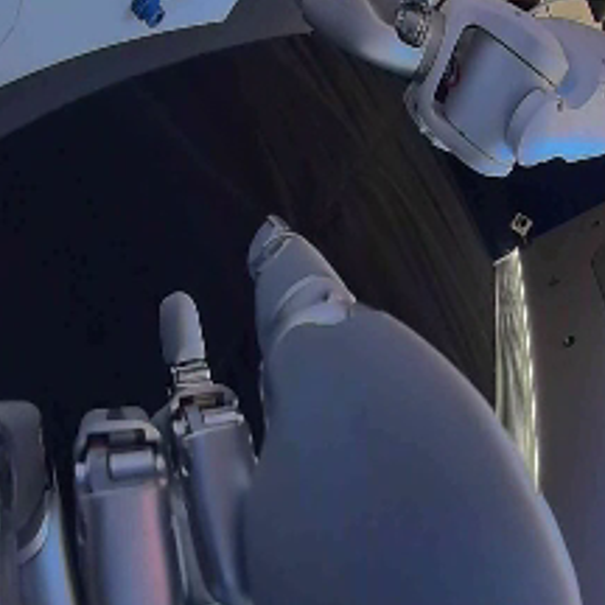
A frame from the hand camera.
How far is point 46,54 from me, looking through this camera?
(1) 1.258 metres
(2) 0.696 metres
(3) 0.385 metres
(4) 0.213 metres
4
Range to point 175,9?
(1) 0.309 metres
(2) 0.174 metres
1
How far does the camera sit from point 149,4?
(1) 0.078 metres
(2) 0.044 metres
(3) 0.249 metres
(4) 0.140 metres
3
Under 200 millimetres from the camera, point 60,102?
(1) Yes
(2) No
2
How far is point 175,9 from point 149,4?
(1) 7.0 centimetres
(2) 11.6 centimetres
1
